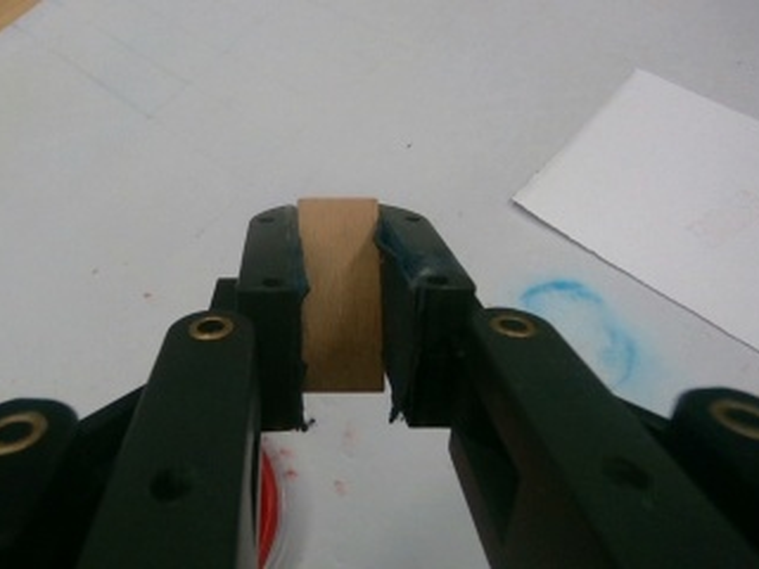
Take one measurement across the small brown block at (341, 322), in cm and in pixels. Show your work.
True span ≈ 3.9 cm
Edge pixels: (337, 197), (344, 391)
Span in the image = √((344 − 337)² + (391 − 197)²) = 194 px
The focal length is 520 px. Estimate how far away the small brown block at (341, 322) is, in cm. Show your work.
Depth = focal length × true span ÷ span in the image = 520 × 3.9 ÷ 194 = 10.5 cm
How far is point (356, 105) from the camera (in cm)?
26.4
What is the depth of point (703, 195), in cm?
21.5
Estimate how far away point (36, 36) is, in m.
0.330
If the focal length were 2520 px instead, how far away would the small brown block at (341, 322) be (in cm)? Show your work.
Depth = focal length × true span ÷ span in the image = 2520 × 3.9 ÷ 194 = 50.7 cm
